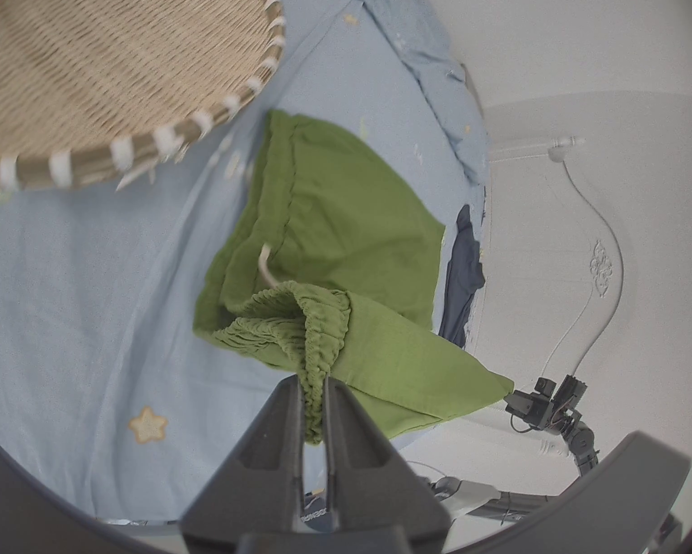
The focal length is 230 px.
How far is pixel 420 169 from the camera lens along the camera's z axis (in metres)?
0.48

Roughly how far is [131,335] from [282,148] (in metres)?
0.20

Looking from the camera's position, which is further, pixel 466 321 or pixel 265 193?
pixel 466 321

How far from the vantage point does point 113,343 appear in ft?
0.38

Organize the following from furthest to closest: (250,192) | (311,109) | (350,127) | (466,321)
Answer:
(466,321) > (350,127) > (311,109) > (250,192)

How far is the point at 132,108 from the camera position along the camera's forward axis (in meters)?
0.10

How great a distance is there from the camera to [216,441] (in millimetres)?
185

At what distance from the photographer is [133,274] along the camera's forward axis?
126 mm

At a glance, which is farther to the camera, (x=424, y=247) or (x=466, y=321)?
(x=466, y=321)

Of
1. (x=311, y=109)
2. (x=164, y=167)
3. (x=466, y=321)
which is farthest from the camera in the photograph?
(x=466, y=321)

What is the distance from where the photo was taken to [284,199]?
19.5 cm

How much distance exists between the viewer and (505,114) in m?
1.24

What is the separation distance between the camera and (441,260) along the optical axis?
60.5 cm

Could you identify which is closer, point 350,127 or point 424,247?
point 350,127

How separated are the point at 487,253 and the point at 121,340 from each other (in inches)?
49.31

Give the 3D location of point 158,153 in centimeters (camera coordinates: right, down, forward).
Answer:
(-8.7, -5.8, 7.9)

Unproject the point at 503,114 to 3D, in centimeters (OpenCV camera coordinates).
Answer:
(113.8, -108.6, 125.8)

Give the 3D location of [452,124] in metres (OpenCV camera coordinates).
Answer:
(0.338, -0.453, 0.604)

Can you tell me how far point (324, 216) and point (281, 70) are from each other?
179 millimetres

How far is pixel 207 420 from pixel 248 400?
46 millimetres

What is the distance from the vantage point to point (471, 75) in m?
1.14

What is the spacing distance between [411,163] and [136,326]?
0.51 m

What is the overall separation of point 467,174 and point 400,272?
0.66 meters
